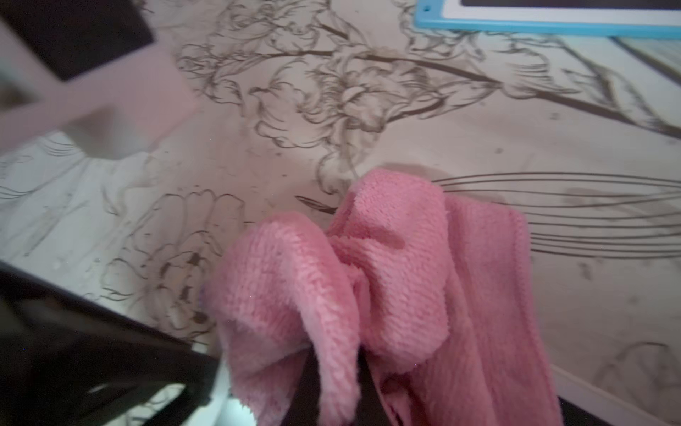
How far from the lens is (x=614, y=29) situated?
122mm

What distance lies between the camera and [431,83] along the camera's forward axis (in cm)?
13.6

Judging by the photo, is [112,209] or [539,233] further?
[112,209]

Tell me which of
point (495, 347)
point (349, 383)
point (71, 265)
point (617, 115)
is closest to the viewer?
point (349, 383)

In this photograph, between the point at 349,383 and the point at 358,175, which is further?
the point at 358,175

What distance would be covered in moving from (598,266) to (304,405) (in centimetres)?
12.4

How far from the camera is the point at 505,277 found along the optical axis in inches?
3.82

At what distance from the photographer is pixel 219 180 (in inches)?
5.72

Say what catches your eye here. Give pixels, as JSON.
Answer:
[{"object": "fluffy pink cloth", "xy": [368, 287]}]

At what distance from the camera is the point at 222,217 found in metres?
0.138

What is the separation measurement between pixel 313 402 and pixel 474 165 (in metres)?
0.115

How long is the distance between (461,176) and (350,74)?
8.8 centimetres

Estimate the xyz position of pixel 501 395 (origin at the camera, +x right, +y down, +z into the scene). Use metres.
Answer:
(0.061, 0.063, 0.086)

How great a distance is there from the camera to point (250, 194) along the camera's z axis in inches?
5.45

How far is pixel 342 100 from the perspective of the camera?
14.5cm

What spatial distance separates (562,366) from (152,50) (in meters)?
0.168

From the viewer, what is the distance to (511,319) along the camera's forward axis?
9.3cm

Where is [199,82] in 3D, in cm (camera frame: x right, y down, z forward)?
(-9.8, -8.6, 17.3)
